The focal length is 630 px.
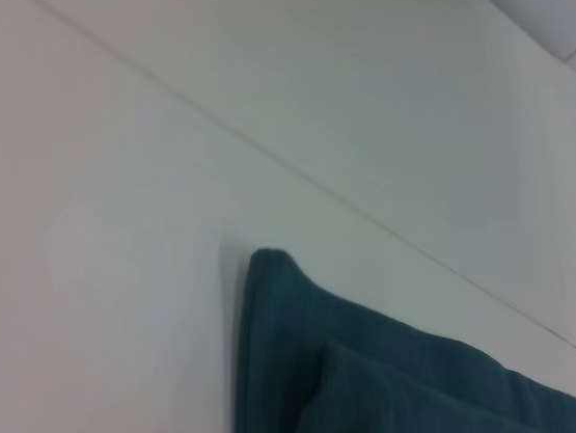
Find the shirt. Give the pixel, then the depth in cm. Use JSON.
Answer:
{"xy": [367, 391], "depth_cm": 24.6}

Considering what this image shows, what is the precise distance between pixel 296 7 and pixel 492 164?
207 millimetres

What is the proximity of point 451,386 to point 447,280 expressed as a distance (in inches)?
3.24

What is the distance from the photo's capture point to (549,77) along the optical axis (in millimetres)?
825

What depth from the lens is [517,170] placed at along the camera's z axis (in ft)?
1.83

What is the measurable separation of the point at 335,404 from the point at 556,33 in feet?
2.66

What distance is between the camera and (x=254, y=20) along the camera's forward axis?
412 millimetres

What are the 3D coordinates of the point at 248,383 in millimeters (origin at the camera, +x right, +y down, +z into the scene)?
(-15, 63, 236)

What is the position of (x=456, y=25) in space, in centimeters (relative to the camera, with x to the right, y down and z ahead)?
(18.1, -20.6, 69.5)

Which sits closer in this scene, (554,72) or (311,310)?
(311,310)

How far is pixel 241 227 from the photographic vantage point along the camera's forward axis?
288 millimetres

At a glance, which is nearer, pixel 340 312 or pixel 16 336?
pixel 16 336

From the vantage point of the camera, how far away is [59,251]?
221mm

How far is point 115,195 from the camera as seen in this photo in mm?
252

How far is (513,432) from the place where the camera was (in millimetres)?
317

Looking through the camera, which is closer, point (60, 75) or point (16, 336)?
point (16, 336)

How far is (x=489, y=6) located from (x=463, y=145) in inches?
15.87

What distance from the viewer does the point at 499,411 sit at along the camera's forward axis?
0.33 metres
